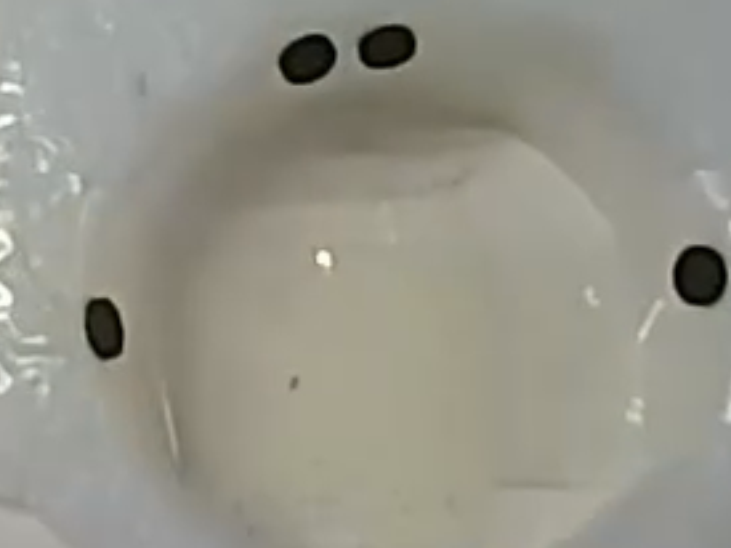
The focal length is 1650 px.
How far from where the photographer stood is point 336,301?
1.038 feet

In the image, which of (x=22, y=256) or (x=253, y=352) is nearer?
(x=22, y=256)

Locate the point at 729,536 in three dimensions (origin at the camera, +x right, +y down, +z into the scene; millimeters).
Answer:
(58, 42, 278)

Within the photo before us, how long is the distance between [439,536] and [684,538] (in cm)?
4.8

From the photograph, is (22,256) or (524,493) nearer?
(22,256)

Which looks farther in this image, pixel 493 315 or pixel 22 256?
pixel 493 315

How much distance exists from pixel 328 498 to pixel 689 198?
85mm

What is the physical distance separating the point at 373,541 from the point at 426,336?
0.04 meters

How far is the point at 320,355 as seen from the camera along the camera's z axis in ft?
1.03

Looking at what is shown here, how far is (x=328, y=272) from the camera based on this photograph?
317 mm

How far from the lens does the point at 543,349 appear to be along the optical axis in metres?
0.32

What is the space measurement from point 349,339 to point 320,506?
3.2cm

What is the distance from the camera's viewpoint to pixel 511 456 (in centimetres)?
31.1

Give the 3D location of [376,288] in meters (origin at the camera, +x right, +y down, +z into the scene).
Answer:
(0.002, 0.003, 0.318)

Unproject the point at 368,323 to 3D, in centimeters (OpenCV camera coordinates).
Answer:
(0.0, 0.9, 31.6)

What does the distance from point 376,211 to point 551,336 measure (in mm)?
40

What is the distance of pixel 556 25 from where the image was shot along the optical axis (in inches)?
11.79

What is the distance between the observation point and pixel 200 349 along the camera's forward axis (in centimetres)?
30.9

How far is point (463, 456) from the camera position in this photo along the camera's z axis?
0.31 metres

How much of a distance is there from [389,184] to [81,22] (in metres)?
0.07

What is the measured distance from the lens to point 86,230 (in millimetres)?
276
